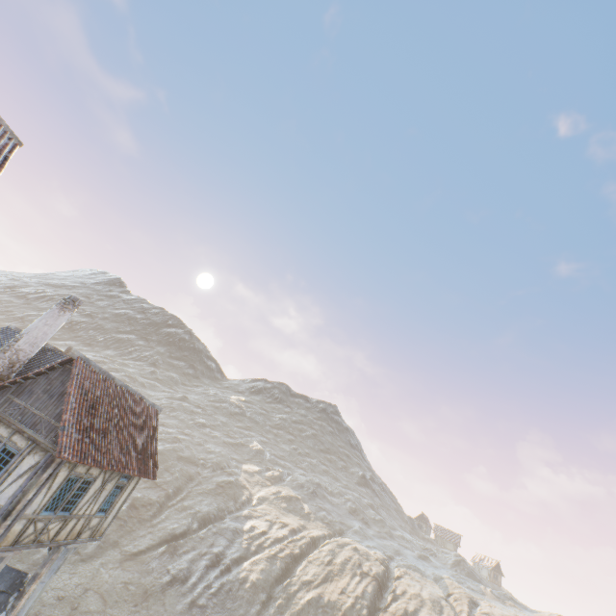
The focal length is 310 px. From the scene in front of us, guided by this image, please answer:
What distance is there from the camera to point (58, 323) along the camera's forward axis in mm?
13539

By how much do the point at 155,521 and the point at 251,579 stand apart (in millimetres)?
12285

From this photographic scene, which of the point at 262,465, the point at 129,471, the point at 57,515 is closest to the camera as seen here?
the point at 57,515

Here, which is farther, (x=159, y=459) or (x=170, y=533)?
(x=159, y=459)

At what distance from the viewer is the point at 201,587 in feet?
93.5

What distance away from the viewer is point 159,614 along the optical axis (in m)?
24.9

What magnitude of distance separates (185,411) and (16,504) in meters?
65.4

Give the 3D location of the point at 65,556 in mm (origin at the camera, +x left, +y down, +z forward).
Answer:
(10101, 10382, 12852)

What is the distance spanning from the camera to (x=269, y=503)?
4831 cm

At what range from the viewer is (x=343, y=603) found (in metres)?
31.9

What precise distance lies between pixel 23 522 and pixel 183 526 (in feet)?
99.6

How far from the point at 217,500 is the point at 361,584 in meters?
20.6

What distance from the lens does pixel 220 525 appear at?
3741 centimetres

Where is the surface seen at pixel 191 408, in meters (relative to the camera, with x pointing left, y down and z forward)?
(28.00, 24.08, 73.75)

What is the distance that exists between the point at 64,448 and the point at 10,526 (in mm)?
2577

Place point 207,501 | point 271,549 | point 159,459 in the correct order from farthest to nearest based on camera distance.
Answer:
point 159,459 > point 207,501 > point 271,549

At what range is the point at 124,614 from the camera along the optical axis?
23.8m

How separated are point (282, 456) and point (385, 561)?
115 feet

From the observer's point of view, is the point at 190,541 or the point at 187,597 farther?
the point at 190,541

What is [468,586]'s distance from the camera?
48.0m

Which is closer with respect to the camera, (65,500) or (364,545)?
(65,500)

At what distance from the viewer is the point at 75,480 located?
11703 millimetres

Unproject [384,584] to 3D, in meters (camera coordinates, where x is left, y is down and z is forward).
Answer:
(-9.34, 33.78, 37.59)
